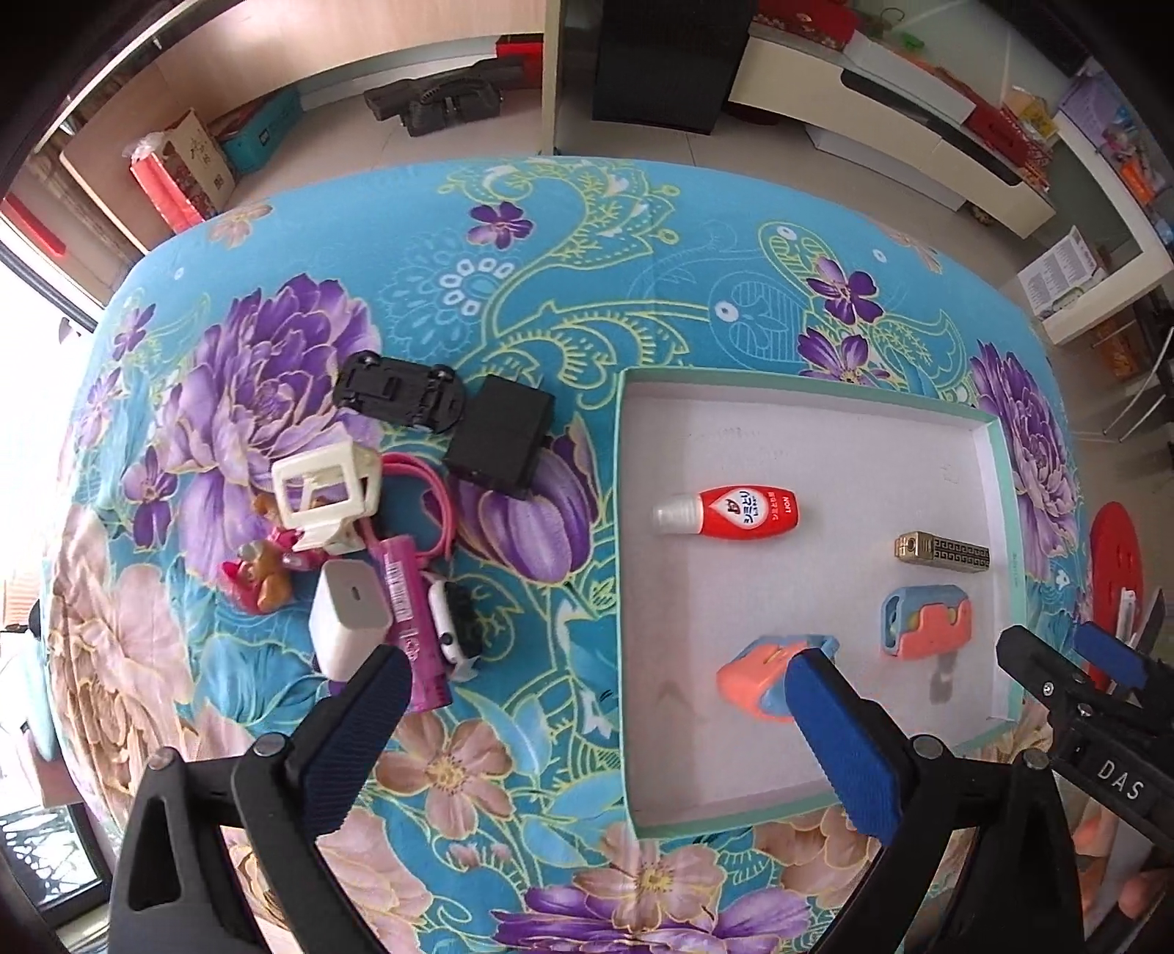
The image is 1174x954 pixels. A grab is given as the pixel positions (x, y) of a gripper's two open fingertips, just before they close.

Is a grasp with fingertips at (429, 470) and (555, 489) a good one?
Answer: Yes

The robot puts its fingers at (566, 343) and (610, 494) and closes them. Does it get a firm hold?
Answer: No

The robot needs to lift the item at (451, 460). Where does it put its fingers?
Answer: [[451, 422], [564, 458]]

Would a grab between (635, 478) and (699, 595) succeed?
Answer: No

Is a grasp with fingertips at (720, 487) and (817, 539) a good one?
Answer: No

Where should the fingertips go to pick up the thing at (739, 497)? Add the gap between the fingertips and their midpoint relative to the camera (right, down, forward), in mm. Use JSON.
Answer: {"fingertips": [[719, 467], [725, 560]], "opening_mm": 48, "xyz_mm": [65, -2, 223]}

